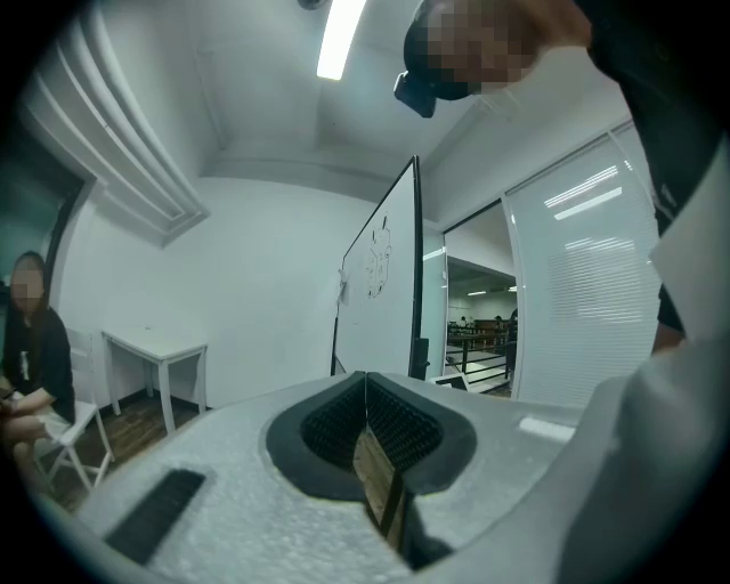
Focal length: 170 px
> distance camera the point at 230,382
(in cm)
132.7
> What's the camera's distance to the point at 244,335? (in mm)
1435
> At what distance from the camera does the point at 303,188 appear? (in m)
1.799
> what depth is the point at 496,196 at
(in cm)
137.1
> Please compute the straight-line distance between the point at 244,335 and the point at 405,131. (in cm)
313.3
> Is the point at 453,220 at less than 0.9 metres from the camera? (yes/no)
no
